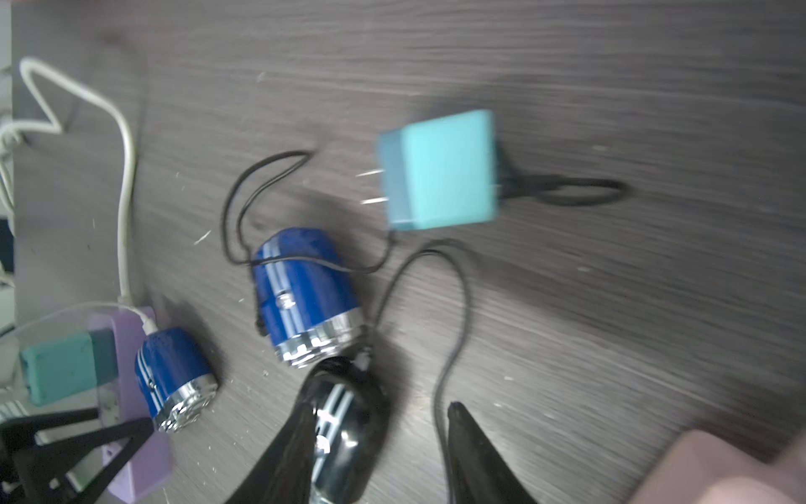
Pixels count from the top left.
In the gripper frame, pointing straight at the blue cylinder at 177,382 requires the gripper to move down.
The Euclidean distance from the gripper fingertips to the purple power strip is 299 mm.
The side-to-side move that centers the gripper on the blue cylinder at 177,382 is 162 mm to the left.
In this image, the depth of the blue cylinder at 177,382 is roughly 214 mm.
